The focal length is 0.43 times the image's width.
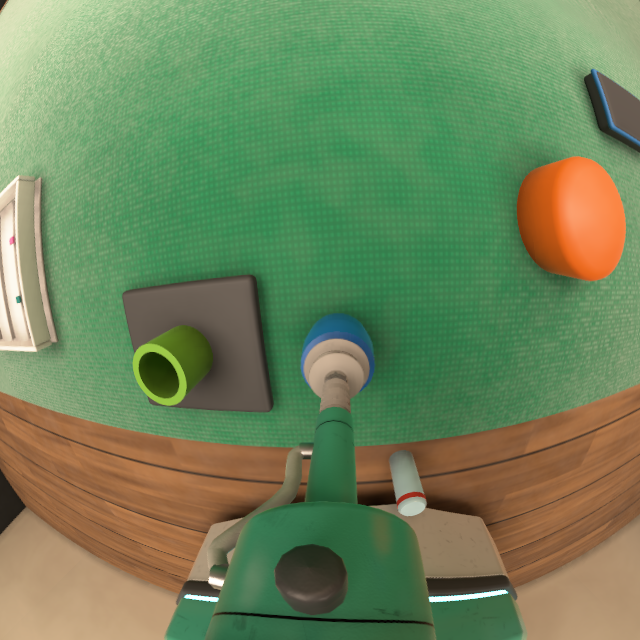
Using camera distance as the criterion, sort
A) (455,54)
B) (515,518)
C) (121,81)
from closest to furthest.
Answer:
(455,54)
(121,81)
(515,518)

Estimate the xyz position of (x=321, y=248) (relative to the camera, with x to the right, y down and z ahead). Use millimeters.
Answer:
(1, -63, 241)

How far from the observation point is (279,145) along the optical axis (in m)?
0.218

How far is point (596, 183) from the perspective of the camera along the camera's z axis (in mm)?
131

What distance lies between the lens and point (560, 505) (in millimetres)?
333

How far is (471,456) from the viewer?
29.7 centimetres

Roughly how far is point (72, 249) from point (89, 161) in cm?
11.7

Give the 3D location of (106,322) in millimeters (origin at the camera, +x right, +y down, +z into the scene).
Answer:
(-268, 3, 278)

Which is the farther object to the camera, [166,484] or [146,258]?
[166,484]

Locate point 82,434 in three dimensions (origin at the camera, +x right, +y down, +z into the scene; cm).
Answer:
(-43.7, 21.1, 34.9)

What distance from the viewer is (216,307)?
243 mm

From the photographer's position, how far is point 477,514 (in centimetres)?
33.2

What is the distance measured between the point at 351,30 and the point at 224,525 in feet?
2.072

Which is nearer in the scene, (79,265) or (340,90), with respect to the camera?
(340,90)

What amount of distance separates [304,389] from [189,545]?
50.8 centimetres

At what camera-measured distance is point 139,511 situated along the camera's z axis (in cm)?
39.5

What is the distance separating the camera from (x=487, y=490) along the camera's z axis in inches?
12.40

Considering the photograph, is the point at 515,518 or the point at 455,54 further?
the point at 515,518

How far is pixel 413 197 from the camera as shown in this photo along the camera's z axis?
223mm

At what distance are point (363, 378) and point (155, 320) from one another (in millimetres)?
215

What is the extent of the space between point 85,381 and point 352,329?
1.312 ft

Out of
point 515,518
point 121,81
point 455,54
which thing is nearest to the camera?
point 455,54

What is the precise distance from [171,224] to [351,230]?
17.9 cm
